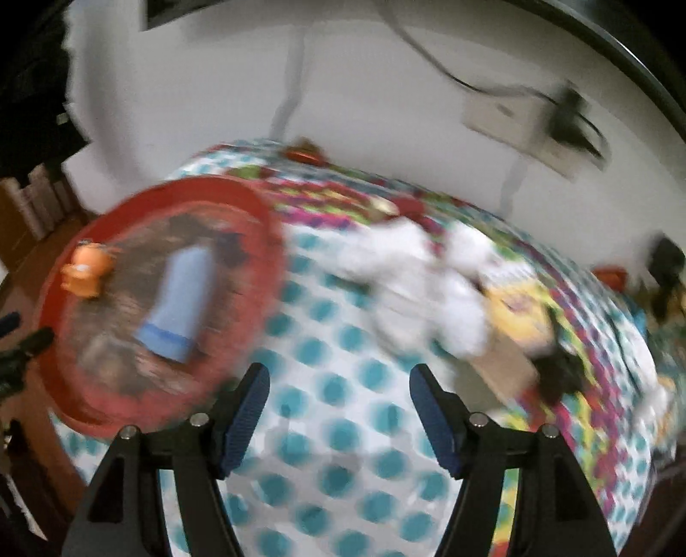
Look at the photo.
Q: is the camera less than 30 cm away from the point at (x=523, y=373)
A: yes
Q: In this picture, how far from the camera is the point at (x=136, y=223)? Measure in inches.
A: around 11.5 in
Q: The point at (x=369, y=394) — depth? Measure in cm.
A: around 18.6 cm
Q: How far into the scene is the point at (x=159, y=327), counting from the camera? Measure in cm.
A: around 17.4 cm
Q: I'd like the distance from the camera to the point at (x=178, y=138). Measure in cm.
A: around 46.9 cm
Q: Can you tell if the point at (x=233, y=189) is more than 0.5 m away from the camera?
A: no
